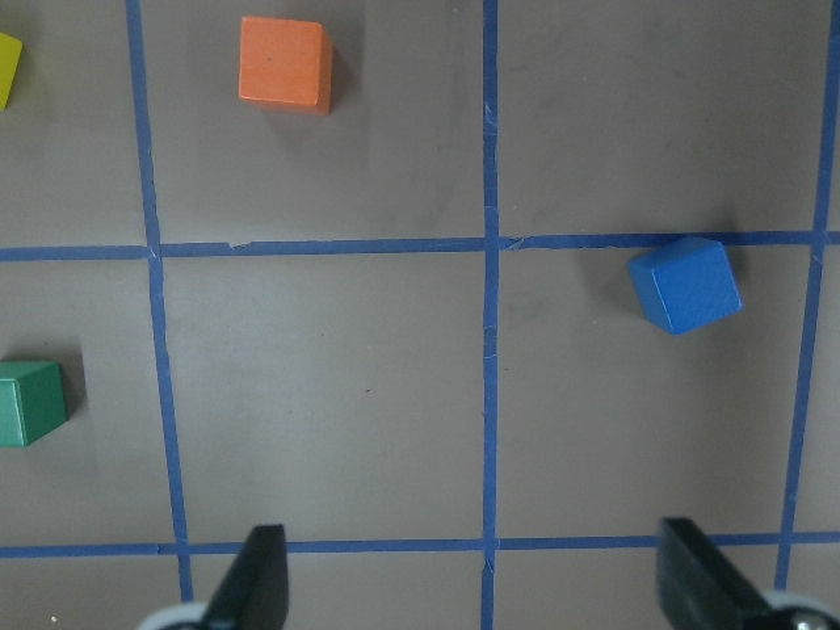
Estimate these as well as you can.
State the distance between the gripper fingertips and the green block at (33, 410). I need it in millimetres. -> 391 millimetres
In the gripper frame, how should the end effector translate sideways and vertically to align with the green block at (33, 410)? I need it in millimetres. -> 286 millimetres to the left and 33 millimetres down
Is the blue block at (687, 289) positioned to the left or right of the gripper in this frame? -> Right
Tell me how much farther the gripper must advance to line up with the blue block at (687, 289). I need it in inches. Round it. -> 9 inches
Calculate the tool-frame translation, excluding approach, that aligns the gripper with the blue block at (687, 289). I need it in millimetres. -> 159 millimetres to the right and 53 millimetres up
